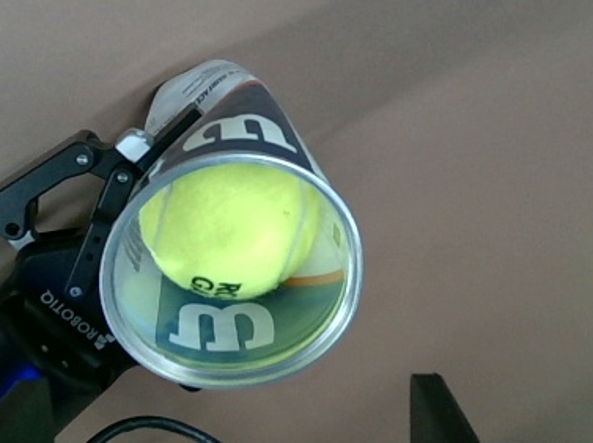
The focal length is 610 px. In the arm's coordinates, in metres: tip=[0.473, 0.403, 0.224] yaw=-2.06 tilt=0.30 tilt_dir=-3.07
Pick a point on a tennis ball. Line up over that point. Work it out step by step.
Tennis ball: at (228, 231)
Spot straight below the gripper: (211, 260)
Offset right in the image ≈ 0.007 m
Offset up in the image ≈ 0.012 m
Image right, in the arm's axes = (cos(yaw), sin(yaw)) = (cos(-2.06), sin(-2.06)) = (-0.470, -0.883)
Image up, in the arm's axes = (-sin(yaw), cos(yaw)) = (0.883, -0.470)
Move = offset right × image right + offset up × image up = 0.007 × (-0.470, -0.883) + 0.012 × (0.883, -0.470) = (0.007, -0.012) m
Target = tip + move = (0.473, 0.403) + (0.007, -0.012) = (0.480, 0.391) m
Length of the move = √(0.007² + (-0.012)²) = 0.014 m
Already lined up (within 0.02 m)? 0.014 < 0.02, so yes
